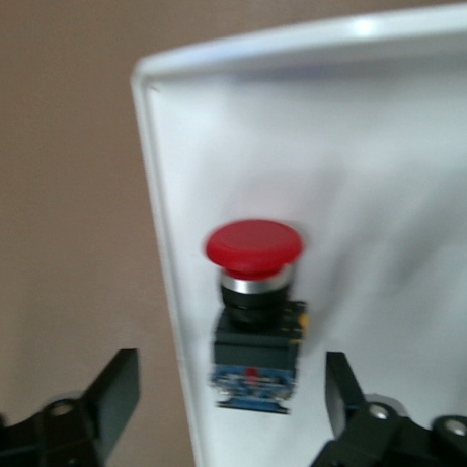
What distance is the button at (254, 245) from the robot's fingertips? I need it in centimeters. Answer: about 5.2 cm
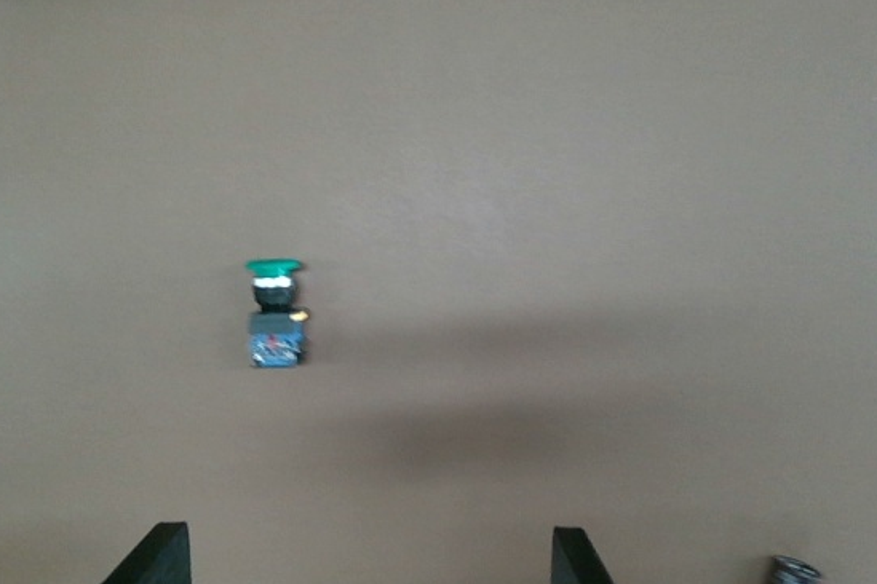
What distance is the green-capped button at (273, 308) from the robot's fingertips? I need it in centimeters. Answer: about 30.6 cm
